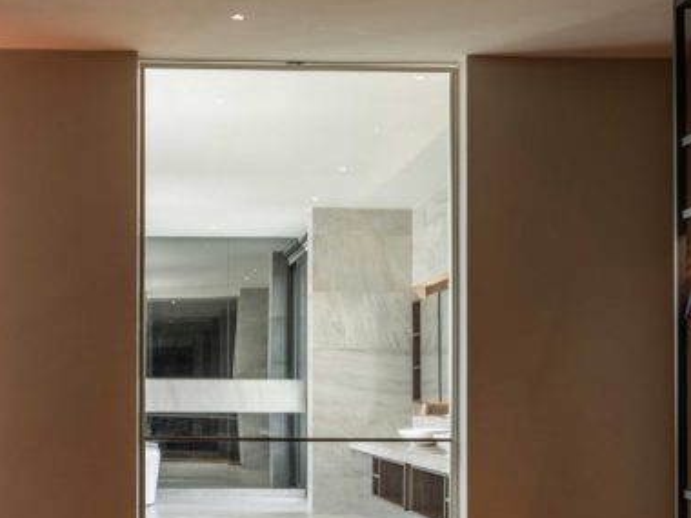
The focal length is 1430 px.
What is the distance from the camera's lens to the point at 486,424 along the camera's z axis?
6.90 meters

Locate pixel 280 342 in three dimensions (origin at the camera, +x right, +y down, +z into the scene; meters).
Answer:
(-0.32, 0.42, 7.23)

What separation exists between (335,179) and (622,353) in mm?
1697

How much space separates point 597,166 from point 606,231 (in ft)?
1.08

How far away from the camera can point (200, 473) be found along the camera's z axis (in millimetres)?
7097

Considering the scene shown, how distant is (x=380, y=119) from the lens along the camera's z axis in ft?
24.0

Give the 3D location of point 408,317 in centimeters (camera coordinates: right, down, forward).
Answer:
(32, 29, 722)

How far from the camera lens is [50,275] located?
6.98 meters

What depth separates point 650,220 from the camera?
23.1 ft

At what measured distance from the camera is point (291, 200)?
24.0 ft

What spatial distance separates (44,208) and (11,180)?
0.67ft

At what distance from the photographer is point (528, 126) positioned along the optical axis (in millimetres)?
7047

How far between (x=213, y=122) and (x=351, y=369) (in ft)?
4.67

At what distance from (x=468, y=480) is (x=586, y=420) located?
2.14 ft

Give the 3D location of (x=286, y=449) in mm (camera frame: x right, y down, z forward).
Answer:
(-295, 954, 7134)

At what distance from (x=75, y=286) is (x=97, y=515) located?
1104 millimetres

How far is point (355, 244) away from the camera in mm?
7294

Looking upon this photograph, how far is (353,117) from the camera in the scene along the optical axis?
7.33 m
